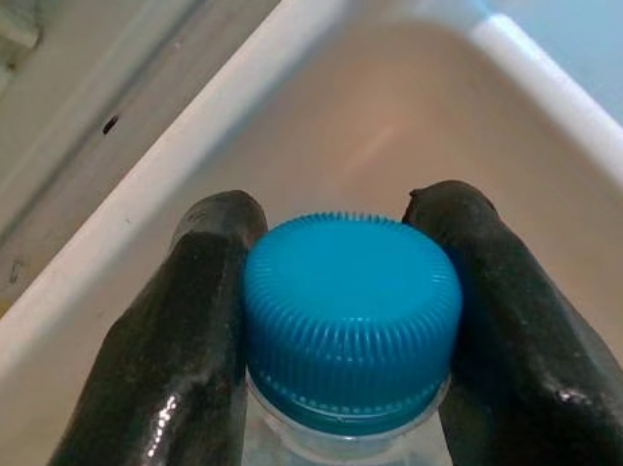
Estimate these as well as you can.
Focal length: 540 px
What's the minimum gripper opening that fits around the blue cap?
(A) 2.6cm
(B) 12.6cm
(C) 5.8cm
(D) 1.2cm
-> A
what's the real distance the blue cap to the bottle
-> 1.1cm
